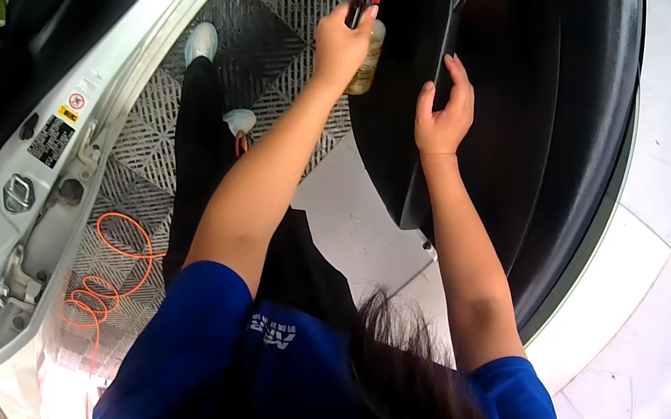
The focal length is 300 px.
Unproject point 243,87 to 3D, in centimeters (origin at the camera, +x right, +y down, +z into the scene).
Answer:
(-34.0, -43.9, 100.4)

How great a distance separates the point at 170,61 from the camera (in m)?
0.851

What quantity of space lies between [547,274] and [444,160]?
0.238 meters

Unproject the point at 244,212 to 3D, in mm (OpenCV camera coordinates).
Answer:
(-94, 4, 304)

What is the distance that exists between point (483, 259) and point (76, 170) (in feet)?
2.312

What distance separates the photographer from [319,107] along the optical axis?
0.341 meters

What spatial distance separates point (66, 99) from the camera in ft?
1.058

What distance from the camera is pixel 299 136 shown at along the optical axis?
33.1 cm

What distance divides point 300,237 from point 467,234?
358mm

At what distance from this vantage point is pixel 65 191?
34.1 cm

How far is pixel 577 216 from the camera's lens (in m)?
0.295

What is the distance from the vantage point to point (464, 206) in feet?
1.251

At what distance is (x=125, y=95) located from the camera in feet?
2.010

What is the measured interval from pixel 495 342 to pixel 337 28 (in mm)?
414

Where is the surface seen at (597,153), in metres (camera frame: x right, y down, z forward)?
(0.300, -0.047, 0.244)

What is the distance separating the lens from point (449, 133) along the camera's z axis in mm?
382

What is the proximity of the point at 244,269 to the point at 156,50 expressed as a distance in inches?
24.66
